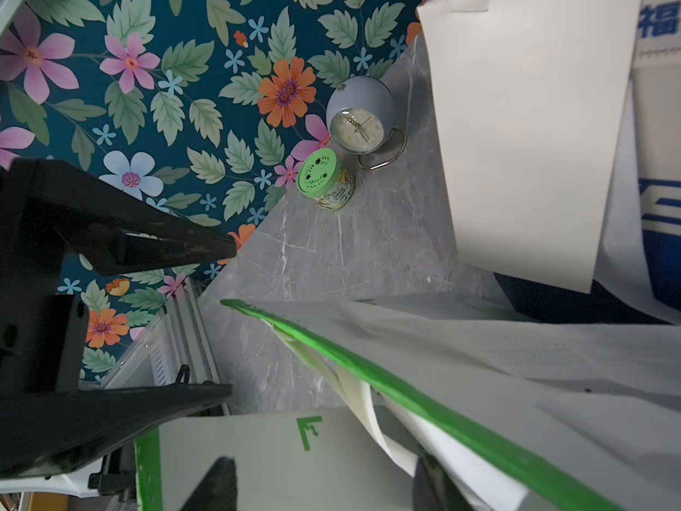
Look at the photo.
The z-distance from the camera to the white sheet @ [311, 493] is 7.1 inches.
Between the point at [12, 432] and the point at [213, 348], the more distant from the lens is the point at [213, 348].
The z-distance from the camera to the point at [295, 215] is 22.5 inches.
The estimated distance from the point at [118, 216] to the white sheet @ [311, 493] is 6.1 inches.
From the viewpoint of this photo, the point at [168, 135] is 21.0 inches away.
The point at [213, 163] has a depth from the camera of 23.2 inches.
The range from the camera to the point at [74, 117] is 18.4 inches.
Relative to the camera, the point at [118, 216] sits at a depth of 5.6 inches.
